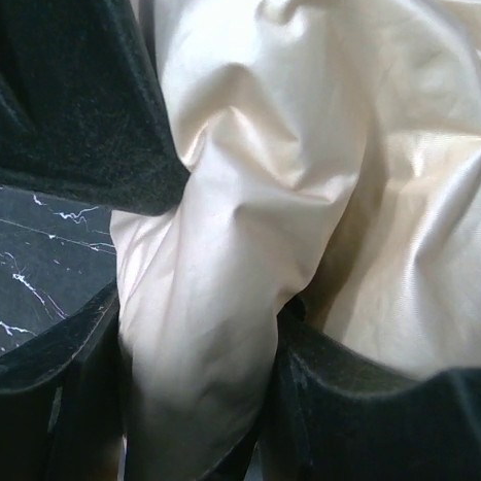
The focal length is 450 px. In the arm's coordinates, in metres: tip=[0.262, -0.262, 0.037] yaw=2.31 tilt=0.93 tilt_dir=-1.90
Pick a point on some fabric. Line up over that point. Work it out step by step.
Fabric: at (405, 125)
Spot straight below the gripper: (222, 280)
Error right in the picture ≈ 0.065 m
Error up in the picture ≈ 0.048 m
Picture right, in the arm's axes = (cos(yaw), sin(yaw)) = (cos(2.31), sin(2.31)) = (-0.674, 0.739)
Picture up, in the arm's axes = (-sin(yaw), cos(yaw)) = (-0.739, -0.674)
Move = error right × picture right + error up × picture up = 0.065 × (-0.674, 0.739) + 0.048 × (-0.739, -0.674) = (-0.079, 0.016) m
Goal = tip + move = (0.262, -0.262) + (-0.079, 0.016) = (0.183, -0.246) m
Length of the move = √((-0.079)² + 0.016²) = 0.081 m
Lined up to begin with (within 0.02 m)? 0.081 ≥ 0.02, so no
